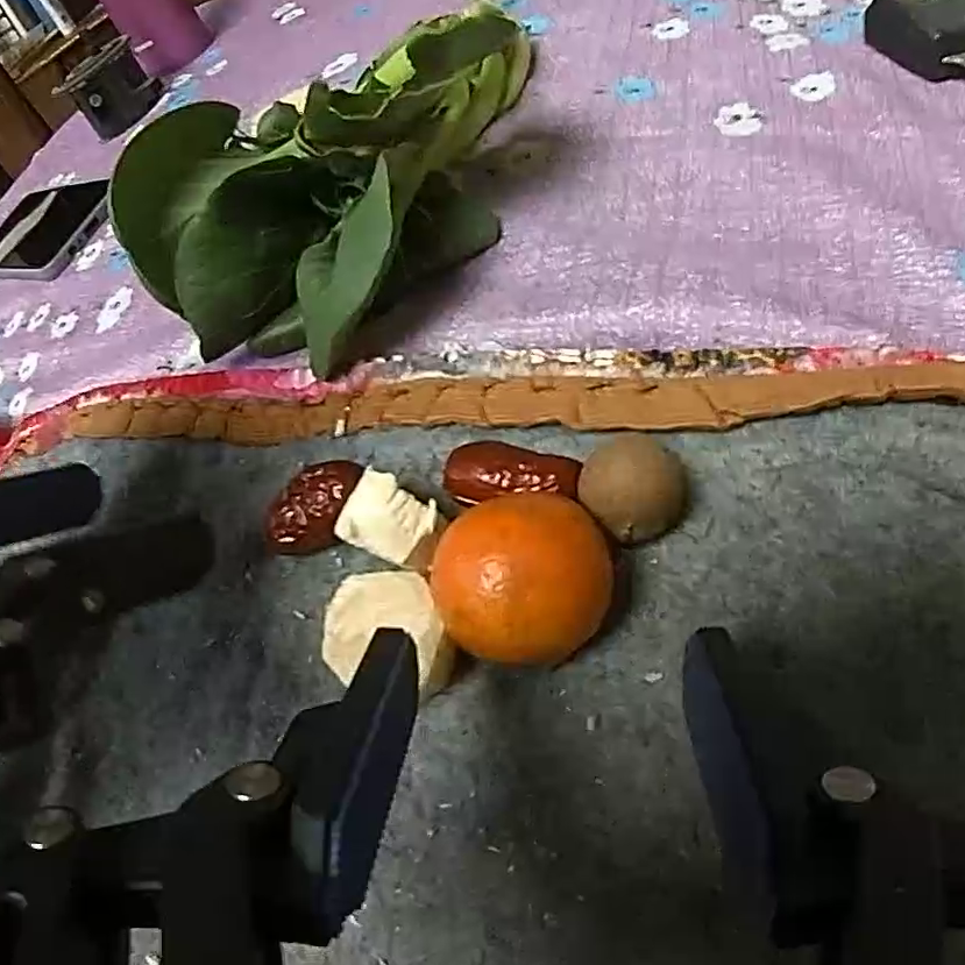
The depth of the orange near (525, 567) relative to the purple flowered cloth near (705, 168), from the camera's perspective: closer.
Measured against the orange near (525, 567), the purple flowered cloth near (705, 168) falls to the right in the image.
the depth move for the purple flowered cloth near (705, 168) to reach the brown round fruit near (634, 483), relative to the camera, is closer
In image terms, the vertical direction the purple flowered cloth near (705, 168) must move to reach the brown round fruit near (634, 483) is down.
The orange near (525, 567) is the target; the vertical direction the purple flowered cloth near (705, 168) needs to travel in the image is down.
